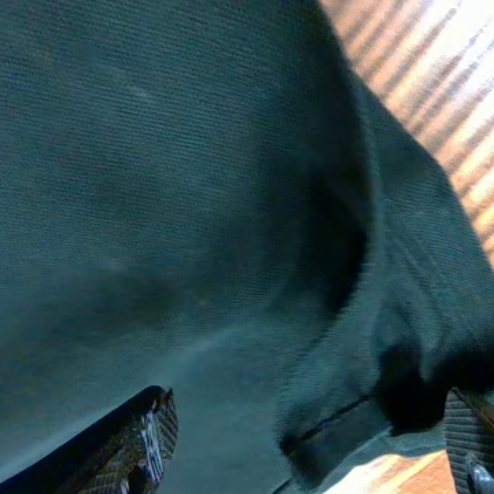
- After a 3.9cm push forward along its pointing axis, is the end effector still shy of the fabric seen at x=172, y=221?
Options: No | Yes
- No
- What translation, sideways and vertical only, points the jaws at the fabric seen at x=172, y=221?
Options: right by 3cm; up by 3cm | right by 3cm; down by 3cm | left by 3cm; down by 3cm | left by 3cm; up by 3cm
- left by 3cm; up by 3cm
